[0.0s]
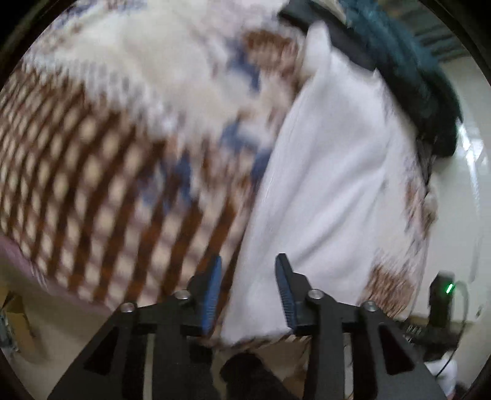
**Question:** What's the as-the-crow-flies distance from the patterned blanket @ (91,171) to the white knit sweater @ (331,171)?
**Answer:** About 28.0 centimetres.

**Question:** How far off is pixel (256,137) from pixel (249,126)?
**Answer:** About 1.5 centimetres.

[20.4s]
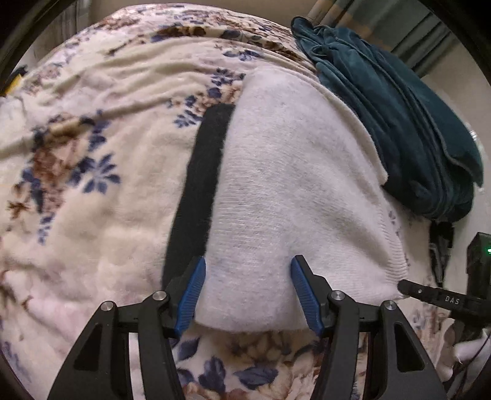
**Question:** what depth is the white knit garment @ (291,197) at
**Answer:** About 12.1 centimetres.

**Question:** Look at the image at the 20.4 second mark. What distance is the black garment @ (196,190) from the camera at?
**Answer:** About 15.4 centimetres.

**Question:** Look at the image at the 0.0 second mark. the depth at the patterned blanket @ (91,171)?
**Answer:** About 12.0 centimetres.

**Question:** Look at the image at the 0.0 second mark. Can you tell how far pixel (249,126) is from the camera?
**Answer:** About 18.9 centimetres.

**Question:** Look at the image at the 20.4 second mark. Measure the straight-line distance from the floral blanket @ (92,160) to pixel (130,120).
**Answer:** About 7.2 centimetres.

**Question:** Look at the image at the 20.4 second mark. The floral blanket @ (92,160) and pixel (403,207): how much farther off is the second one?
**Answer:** About 20.4 centimetres.

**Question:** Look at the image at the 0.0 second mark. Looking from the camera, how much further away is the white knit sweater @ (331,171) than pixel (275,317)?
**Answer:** About 4.5 centimetres.

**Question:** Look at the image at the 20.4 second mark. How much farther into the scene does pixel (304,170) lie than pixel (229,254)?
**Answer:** About 2.9 centimetres.

